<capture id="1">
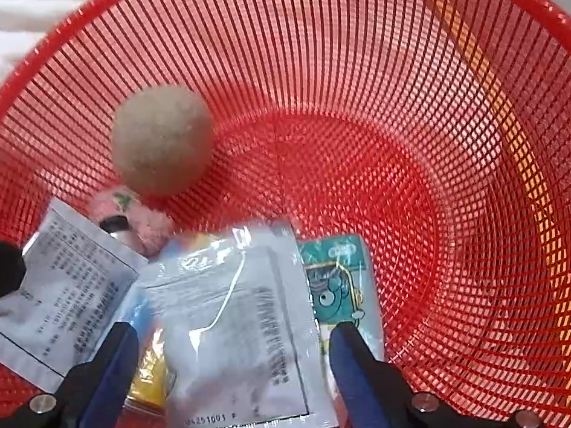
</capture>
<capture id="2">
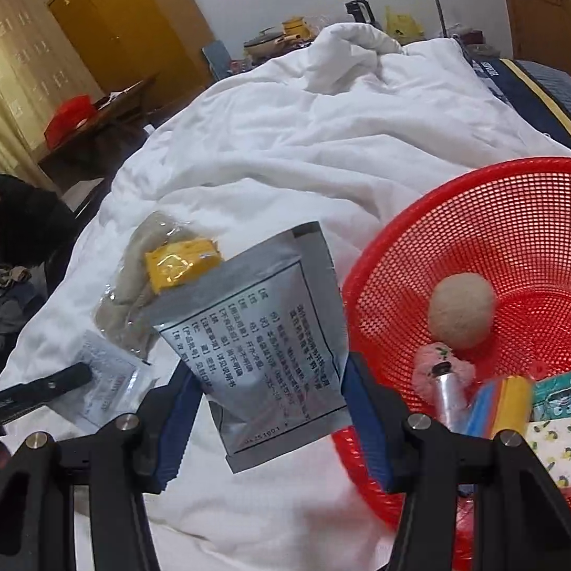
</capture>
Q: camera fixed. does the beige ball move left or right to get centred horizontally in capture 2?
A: Left
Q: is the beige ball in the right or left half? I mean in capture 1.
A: Left
